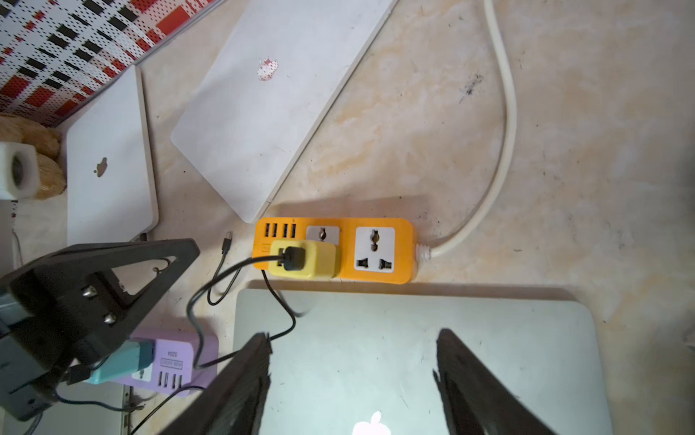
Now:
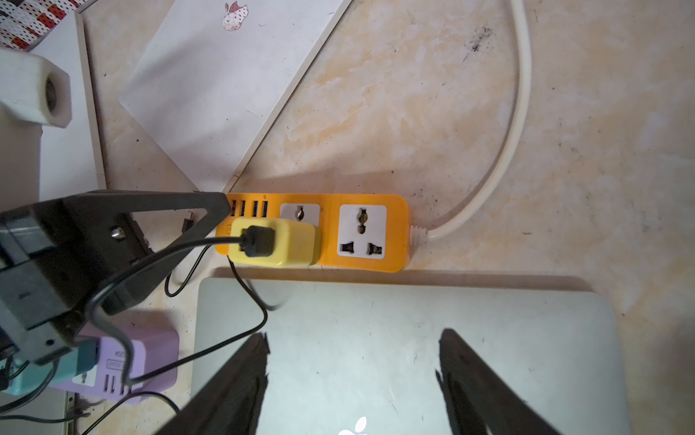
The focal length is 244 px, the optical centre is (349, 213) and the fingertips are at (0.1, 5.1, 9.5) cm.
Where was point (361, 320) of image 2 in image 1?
[375, 325]
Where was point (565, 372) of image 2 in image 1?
[551, 372]
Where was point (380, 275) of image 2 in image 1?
[391, 286]
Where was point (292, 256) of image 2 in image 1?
[318, 270]
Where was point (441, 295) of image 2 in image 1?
[444, 304]
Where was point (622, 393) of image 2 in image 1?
[603, 392]
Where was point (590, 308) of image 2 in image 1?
[573, 316]
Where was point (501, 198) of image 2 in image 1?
[495, 220]
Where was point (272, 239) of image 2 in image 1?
[303, 256]
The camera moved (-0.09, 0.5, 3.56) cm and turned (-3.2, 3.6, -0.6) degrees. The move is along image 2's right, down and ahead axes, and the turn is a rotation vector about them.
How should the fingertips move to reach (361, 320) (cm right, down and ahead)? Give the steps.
Same point in image 1: (375, 325)
Lens distortion: small, but non-square pixels can throw off triangulation
Depth by eye ~ 17.7 cm
Right of the camera ~ 0.8 cm
Down from the camera ~ 7.2 cm
Offset = (right, down, depth) - fingertips = (0.8, 7.2, 17.7) - (0.1, 5.1, 9.5) = (0.7, 2.1, 8.2) cm
Would the fingertips close on that exact spot? no
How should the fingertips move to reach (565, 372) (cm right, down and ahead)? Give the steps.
Same point in image 1: (551, 372)
Lens distortion: small
With the camera's turn undone = (551, 372) rotated by (3.2, -3.6, 0.6) degrees = (519, 348)
Shift in x = 519 - 565 = -46 px
Pixels from centre = 519 - 349 = 170 px
Depth = (focal length * move right - pixels from centre * move ahead) / shift = (244 * (-0.09) - 170 * 3.56) / (-46) = (-21.96 - 605.2) / (-46) = -627.16 / (-46) = 13.6 cm
Right of the camera ~ 12.1 cm
Down from the camera ~ 8.3 cm
Offset = (right, down, depth) - fingertips = (12.1, 8.3, 13.6) - (0.1, 5.1, 9.5) = (12.0, 3.2, 4.1) cm
Would the fingertips close on that exact spot? no
